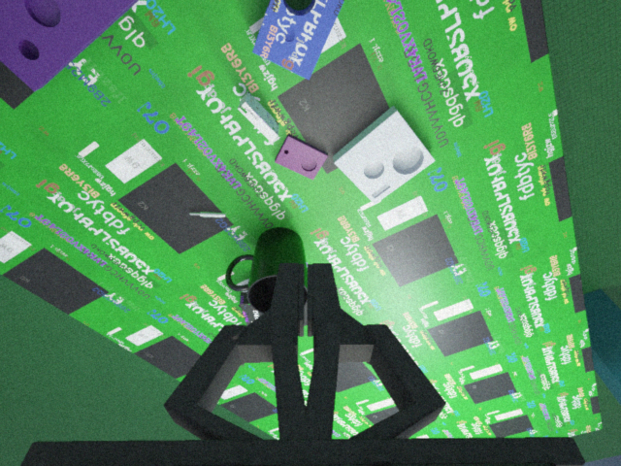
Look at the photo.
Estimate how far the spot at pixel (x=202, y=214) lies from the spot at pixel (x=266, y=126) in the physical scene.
20 centimetres
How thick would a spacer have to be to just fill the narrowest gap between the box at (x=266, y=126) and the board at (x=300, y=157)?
2 centimetres
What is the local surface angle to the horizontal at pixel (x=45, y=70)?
0 degrees
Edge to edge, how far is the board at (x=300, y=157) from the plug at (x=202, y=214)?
13 centimetres
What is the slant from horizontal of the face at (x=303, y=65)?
0 degrees
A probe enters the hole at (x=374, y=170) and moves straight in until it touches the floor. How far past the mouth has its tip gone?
1 centimetre
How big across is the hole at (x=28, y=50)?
2 centimetres
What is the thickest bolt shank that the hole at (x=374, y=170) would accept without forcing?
3 centimetres
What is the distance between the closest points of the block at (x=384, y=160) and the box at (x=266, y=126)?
9 centimetres
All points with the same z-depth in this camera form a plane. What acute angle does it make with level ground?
38 degrees
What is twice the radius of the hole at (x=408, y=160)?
5 centimetres
